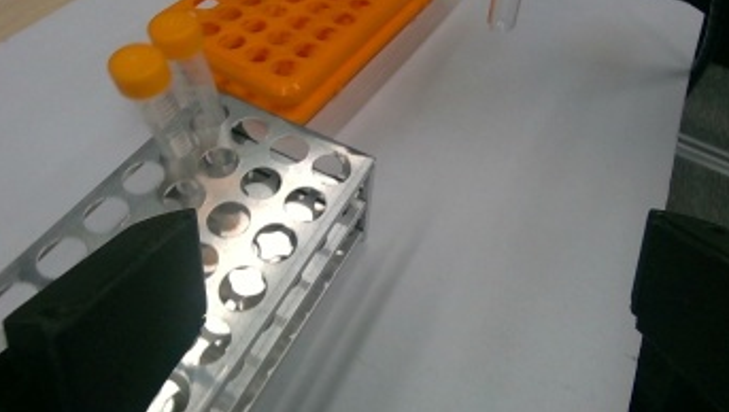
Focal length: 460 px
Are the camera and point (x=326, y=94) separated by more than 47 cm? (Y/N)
N

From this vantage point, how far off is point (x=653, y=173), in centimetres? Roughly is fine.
about 33 cm

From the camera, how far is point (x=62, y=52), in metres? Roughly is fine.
about 0.36 m

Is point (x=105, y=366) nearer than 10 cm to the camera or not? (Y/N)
Y

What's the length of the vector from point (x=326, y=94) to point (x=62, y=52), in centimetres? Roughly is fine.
about 22 cm

